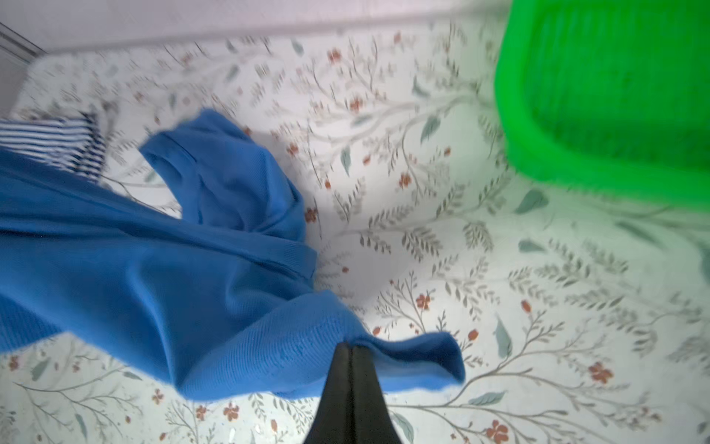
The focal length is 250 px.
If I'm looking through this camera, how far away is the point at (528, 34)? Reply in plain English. The photo places the point at (528, 34) at a depth of 16.7 centimeters.
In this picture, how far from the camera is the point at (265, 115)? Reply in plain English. The point at (265, 115) has a depth from the camera of 31.9 centimeters.
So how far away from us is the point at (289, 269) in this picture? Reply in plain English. The range from the camera to the point at (289, 269) is 21.7 centimeters.
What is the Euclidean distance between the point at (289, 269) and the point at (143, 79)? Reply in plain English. The real-world distance between the point at (289, 269) and the point at (143, 79) is approximately 40.3 centimeters.
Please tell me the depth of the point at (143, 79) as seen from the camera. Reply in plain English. From the lens, the point at (143, 79) is about 38.7 centimeters away.
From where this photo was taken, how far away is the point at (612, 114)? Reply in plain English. The photo places the point at (612, 114) at a depth of 22.6 centimeters.
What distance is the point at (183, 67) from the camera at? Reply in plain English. The estimated depth of the point at (183, 67) from the camera is 37.2 centimeters.
